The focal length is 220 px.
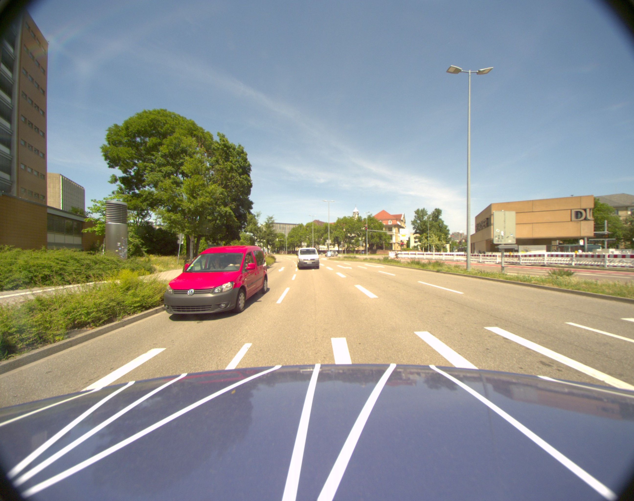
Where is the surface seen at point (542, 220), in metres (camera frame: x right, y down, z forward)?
(27.27, -4.02, 27.13)

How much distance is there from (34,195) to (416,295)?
57.1 meters

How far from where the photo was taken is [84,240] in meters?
22.7

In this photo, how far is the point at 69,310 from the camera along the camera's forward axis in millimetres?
4893

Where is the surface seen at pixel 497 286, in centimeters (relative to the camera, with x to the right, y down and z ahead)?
(737, 139, 918)

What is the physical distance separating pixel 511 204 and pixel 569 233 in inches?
259

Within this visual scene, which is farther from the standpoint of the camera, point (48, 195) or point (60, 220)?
point (48, 195)

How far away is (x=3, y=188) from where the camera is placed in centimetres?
2989

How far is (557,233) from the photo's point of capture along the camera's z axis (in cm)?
2651

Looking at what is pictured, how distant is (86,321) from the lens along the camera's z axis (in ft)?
14.6

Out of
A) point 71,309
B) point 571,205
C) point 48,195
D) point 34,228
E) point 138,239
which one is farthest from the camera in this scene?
point 48,195

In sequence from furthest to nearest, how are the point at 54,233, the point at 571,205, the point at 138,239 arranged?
the point at 138,239, the point at 571,205, the point at 54,233

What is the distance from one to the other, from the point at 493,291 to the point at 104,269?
57.0ft

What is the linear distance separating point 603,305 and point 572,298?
820 mm

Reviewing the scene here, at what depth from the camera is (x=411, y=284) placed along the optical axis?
10.4 metres

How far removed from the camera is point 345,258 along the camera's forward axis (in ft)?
119

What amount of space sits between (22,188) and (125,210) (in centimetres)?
3884

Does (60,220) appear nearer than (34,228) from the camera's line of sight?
No

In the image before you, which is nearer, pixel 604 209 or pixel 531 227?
pixel 531 227

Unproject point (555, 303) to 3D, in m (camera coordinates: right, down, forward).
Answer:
(6.82, 1.44, 6.41)

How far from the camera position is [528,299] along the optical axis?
689cm

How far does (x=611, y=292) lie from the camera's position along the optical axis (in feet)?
23.6

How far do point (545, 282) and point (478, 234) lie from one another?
35572 millimetres
